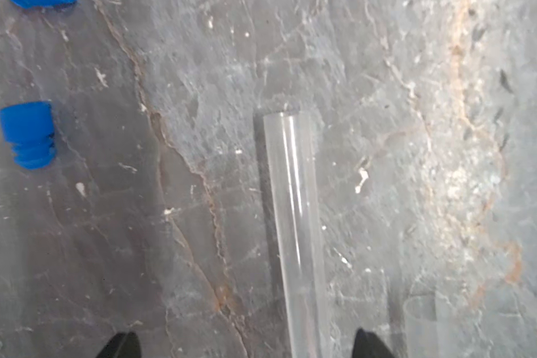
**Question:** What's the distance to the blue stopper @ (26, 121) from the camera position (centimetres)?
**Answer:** roughly 12.9 cm

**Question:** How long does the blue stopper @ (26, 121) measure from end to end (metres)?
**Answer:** roughly 0.022 m

